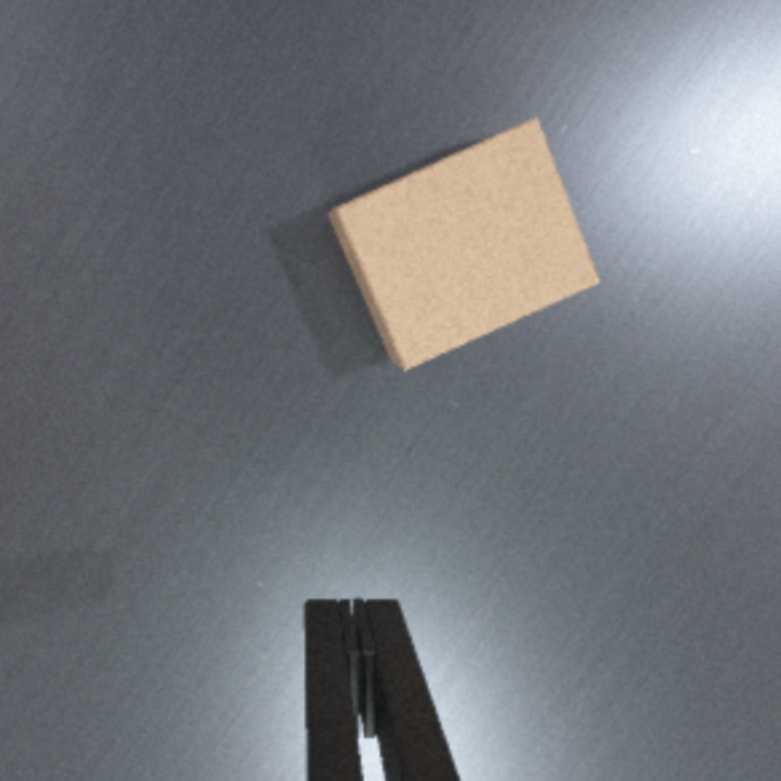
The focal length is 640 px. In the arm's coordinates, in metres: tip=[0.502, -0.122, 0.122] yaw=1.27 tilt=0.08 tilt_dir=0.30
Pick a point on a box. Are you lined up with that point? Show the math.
Box: pixel (464, 244)
Going straight down, the gripper lands at: (320, 496)
Offset right in the picture ≈ 0.040 m
Offset up in the picture ≈ 0.081 m
Picture right, in the arm's axes = (cos(yaw), sin(yaw)) = (cos(1.27), sin(1.27)) = (0.296, 0.955)
Picture up, in the arm's axes = (-sin(yaw), cos(yaw)) = (-0.955, 0.296)
Move = offset right · picture right + offset up · picture up = 0.040 · (0.296, 0.955) + 0.081 · (-0.955, 0.296) = (-0.066, 0.062) m
Target = tip + move = (0.502, -0.122) + (-0.066, 0.062) = (0.436, -0.060) m
Distance to move = √((-0.066)² + 0.062²) = 0.091 m
Lined up (within 0.02 m)? 0.091 ≥ 0.02, so no
